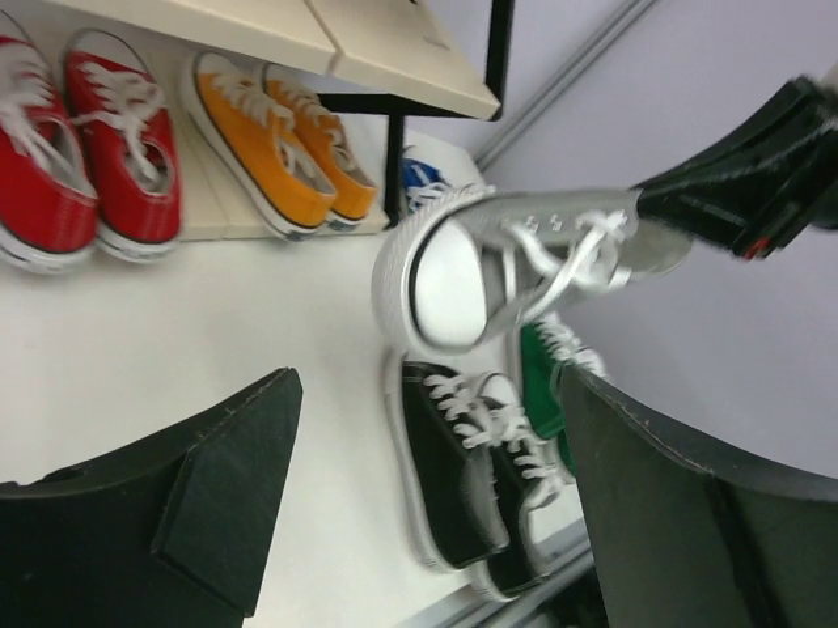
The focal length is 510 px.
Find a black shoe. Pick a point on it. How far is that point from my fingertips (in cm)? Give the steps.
Where the fingertips would meet: pixel (428, 381), depth: about 14.9 cm
Black shoe: pixel (443, 454), depth: about 48.0 cm
Forward = object depth - fingertip depth = 48.0 - 14.9 = 33.1 cm
Right of the fingertips: about 1.6 cm
Down from the fingertips: about 11.2 cm
Total distance = sqrt(forward^2 + right^2 + down^2) = sqrt(33.1^2 + 1.6^2 + 11.2^2) = 35.0 cm
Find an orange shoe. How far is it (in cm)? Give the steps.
Position in the image: (242, 123)
Edges: (225, 164), (292, 116)
Size in pixels = sqrt((292 - 225)^2 + (164 - 116)^2) = 82 px
Actual size: about 8.5 cm
Depth = focal length * actual size / size in pixels = 510 * 8.5 / 82 = 52.9 cm
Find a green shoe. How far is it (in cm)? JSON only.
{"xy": [551, 346], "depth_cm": 69.7}
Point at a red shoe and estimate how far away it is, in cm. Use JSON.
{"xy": [114, 97], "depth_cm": 43.1}
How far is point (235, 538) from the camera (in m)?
0.100
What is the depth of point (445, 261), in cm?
27.2
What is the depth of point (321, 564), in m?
0.407
